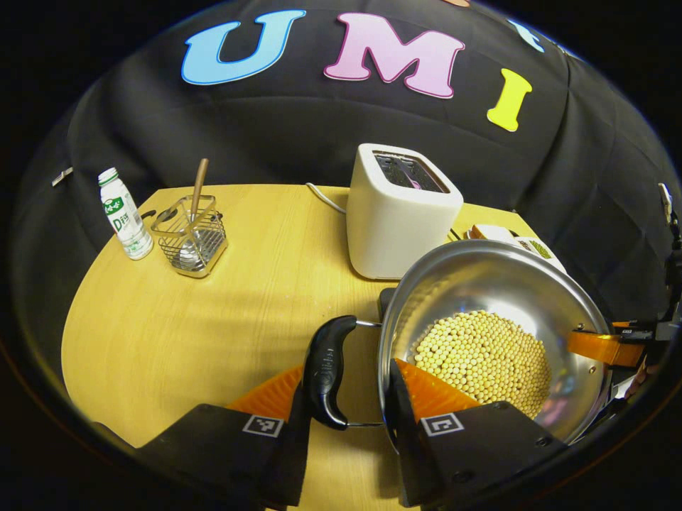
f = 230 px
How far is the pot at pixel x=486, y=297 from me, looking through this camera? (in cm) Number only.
21.4
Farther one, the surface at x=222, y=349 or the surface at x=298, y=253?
surface at x=298, y=253
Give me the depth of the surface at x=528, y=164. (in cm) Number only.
57.3
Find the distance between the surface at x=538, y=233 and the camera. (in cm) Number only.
68.9
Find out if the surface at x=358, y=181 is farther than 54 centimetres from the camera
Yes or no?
No
